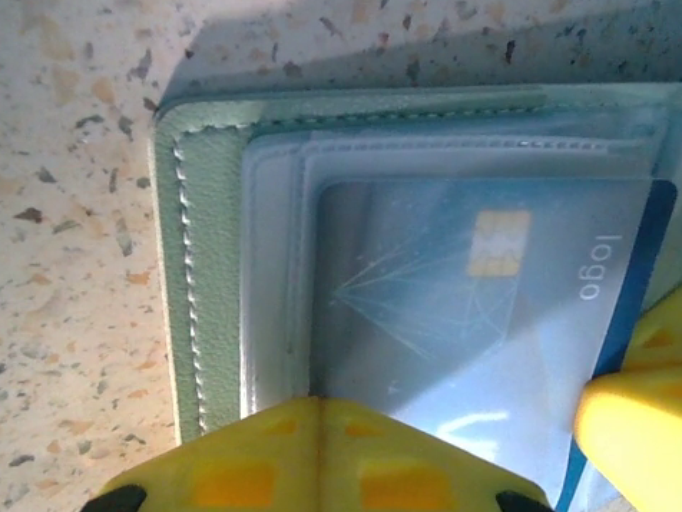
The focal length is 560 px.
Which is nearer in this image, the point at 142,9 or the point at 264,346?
the point at 142,9

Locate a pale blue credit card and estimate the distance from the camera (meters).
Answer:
[469,313], 0.089 meters

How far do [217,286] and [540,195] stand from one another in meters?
0.048

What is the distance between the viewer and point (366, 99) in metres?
0.073

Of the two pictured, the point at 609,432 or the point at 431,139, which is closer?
the point at 431,139

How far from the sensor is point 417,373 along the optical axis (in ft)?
0.301

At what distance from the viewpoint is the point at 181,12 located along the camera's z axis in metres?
0.062

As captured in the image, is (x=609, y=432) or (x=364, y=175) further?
(x=609, y=432)

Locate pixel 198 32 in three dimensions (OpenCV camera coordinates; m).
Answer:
(-0.017, -0.026, 0.064)

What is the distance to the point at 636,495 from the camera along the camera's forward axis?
0.098m

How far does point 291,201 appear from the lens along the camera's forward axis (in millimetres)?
73

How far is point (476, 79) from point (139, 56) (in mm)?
54

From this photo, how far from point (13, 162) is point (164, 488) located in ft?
0.133

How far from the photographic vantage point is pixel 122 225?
6.9cm

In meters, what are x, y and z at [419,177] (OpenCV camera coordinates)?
(0.011, -0.011, 0.076)

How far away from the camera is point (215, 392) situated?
0.087 m

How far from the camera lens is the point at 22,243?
0.064 m
